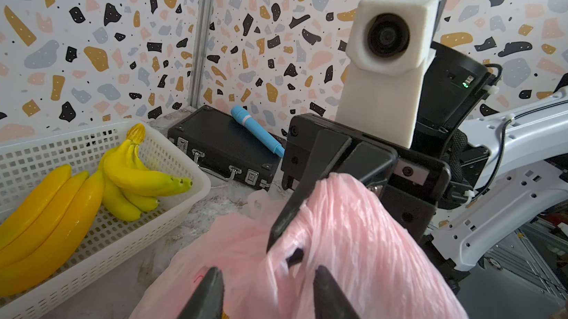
I'm trying to aim at the yellow banana seen at (5, 281) — tell me the sideways and up/down shift. Give it in cm. Tell me briefly.
It needs 31 cm left and 16 cm down.
tell me up or down in the wrist image to point at the pink plastic bag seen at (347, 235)
Tell me briefly.
Camera frame says up.
Approach-axis distance from fingertips to the yellow banana seen at (5, 281), please. Give it in cm. Tell me briefly.
Something like 11 cm.
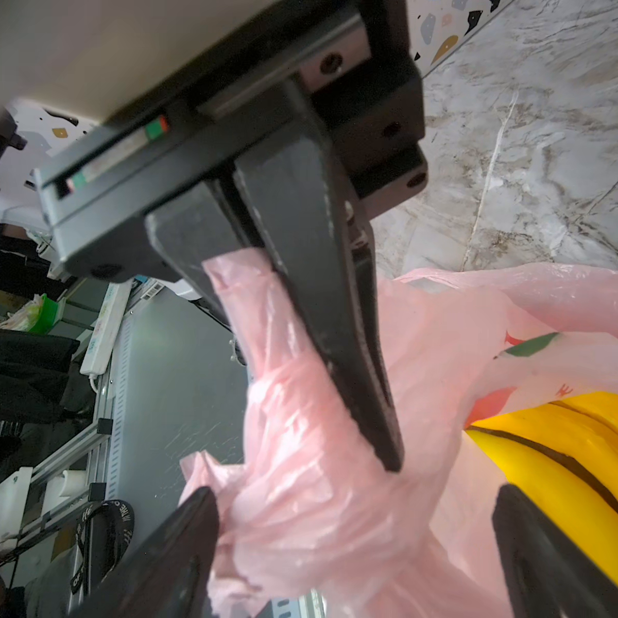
Approach-axis distance from fingertips to the banana seen at (562, 494), please. Give it in cm. Tell me briefly.
Something like 10 cm.
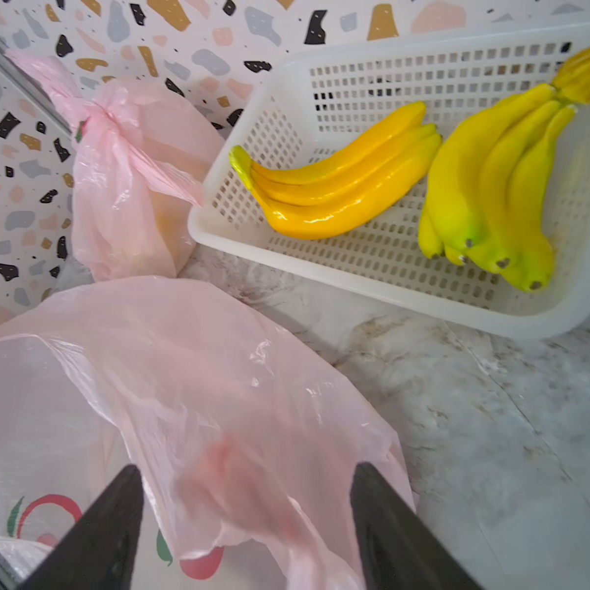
Approach-axis distance from fingertips to the bag seen at (148, 146), please. Give it in cm. Tell me briefly.
Something like 37 cm.
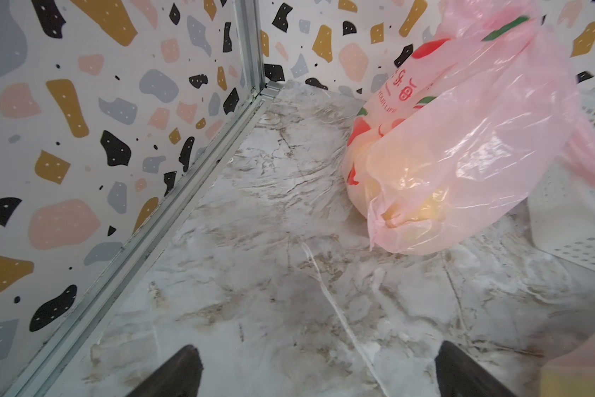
Approach-axis distance from fingertips to the bag seen at (462, 131), please. Give it in cm. Tell me briefly.
Something like 14 cm.
